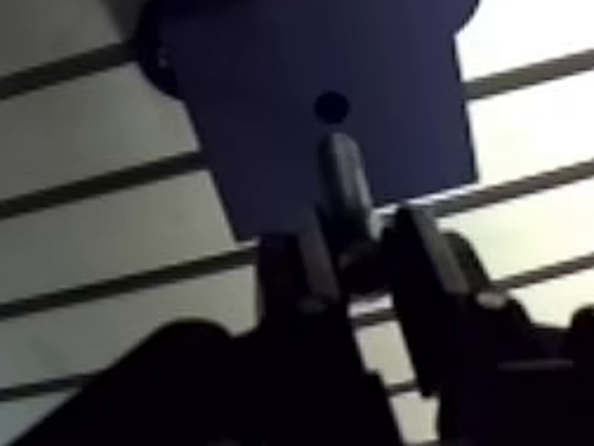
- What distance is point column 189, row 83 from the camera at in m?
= 0.234
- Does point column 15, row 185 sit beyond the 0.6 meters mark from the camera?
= Nope
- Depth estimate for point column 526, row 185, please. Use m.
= 0.358
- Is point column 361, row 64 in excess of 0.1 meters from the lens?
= Yep
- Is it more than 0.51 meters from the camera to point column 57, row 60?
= Nope
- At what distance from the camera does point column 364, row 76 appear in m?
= 0.238
